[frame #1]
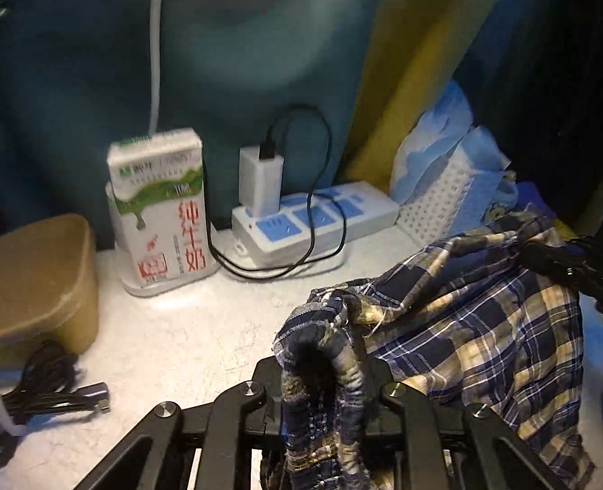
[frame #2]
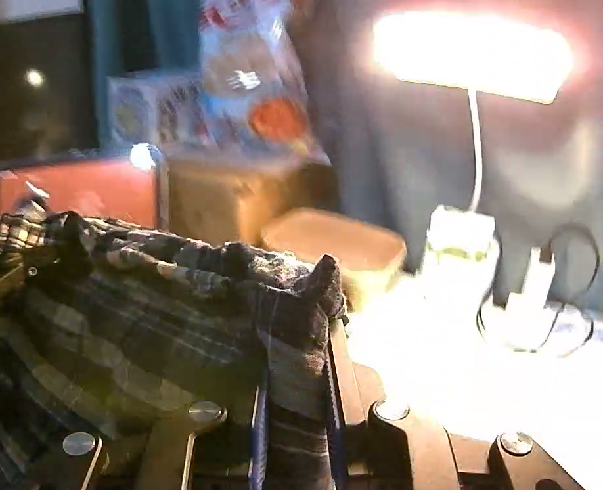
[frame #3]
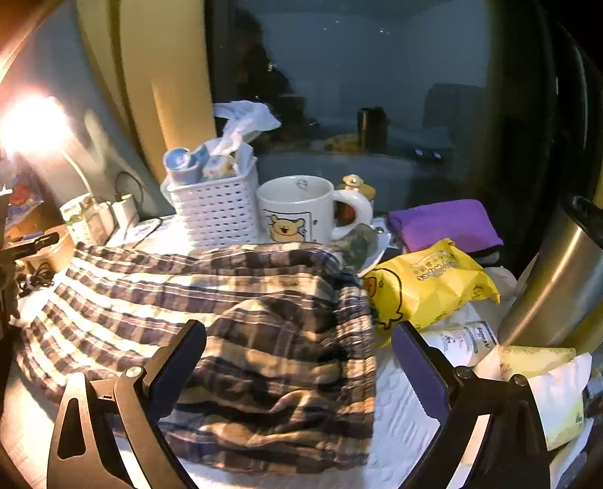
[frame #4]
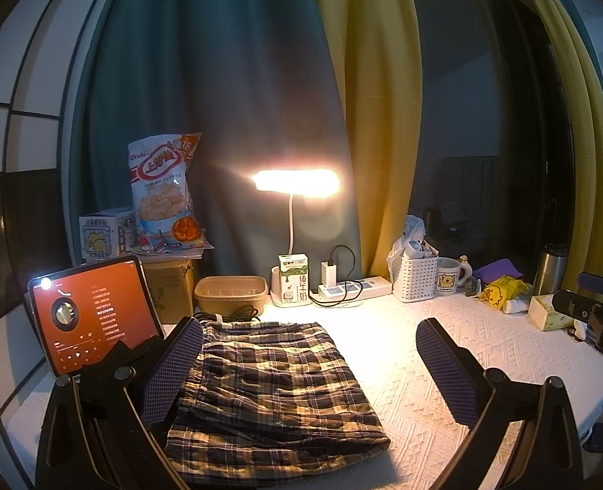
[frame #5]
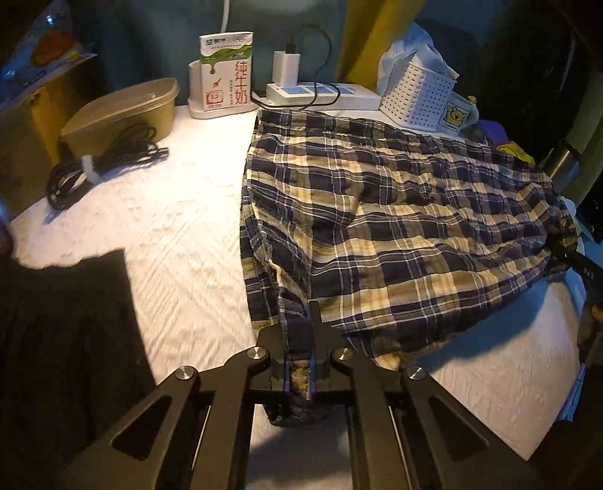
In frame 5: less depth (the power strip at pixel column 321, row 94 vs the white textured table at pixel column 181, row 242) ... white textured table
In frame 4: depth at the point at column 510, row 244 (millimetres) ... 852
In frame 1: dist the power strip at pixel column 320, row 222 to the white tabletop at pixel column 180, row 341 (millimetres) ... 165
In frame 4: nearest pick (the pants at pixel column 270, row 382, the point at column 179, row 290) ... pants at pixel column 270, row 382
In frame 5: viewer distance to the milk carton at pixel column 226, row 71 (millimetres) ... 213
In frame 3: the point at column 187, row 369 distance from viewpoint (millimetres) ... 82
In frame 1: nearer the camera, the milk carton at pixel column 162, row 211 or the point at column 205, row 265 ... milk carton at pixel column 162, row 211
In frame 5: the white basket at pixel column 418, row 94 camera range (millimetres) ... 261
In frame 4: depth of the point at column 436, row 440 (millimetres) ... 207
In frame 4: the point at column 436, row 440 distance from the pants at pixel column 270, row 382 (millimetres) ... 229
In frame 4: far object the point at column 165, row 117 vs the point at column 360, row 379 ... point at column 165, row 117
